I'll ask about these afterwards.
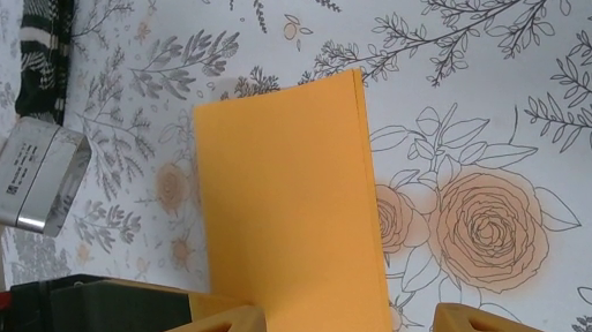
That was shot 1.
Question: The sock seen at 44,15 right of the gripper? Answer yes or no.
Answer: no

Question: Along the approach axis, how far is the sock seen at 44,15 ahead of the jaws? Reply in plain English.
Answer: 28.1 cm in the pointing direction.

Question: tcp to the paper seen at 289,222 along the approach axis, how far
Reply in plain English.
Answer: That'd be 10.2 cm.

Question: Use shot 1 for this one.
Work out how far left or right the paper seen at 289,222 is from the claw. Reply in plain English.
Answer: Roughly 2.7 cm to the left.

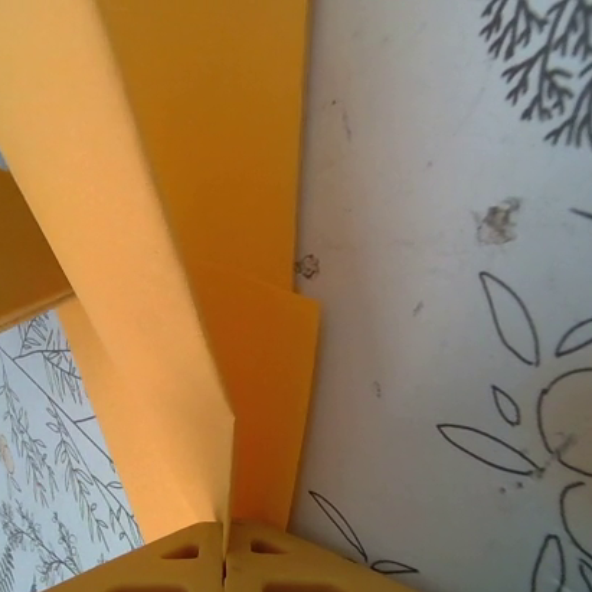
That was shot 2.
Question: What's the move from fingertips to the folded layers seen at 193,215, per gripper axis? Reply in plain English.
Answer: To get to the folded layers seen at 193,215: 0.4 cm to the left, 5.4 cm up and 0.7 cm forward.

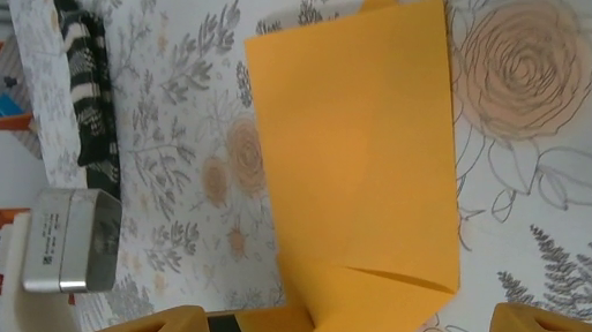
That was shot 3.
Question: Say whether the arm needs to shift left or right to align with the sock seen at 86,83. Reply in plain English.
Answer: Left for the sock seen at 86,83.

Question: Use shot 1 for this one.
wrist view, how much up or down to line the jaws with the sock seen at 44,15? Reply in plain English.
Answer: The sock seen at 44,15 is 2.2 cm up.

